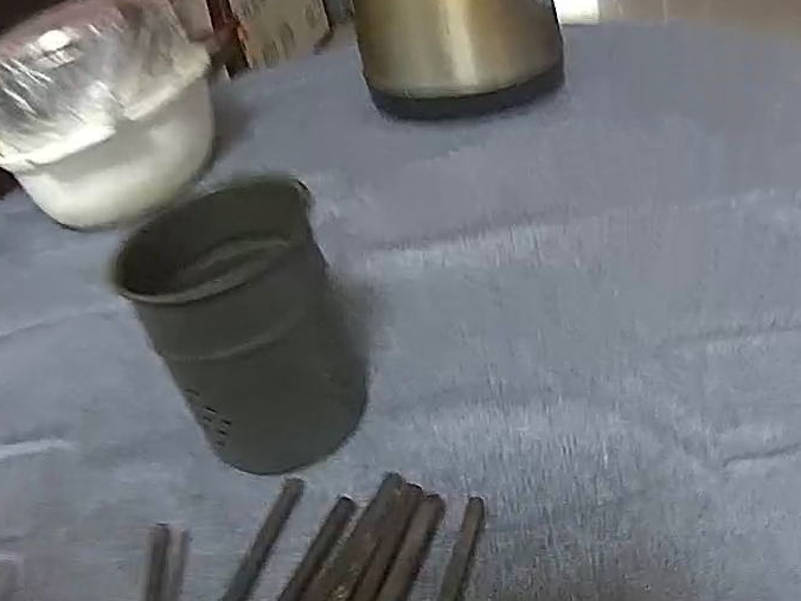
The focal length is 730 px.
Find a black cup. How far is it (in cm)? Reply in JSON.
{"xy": [217, 333], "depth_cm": 25.4}
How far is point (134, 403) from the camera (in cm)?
35.8
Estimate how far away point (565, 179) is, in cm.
41.3
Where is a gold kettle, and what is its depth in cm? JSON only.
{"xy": [454, 6], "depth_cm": 43.7}
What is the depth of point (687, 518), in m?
0.244
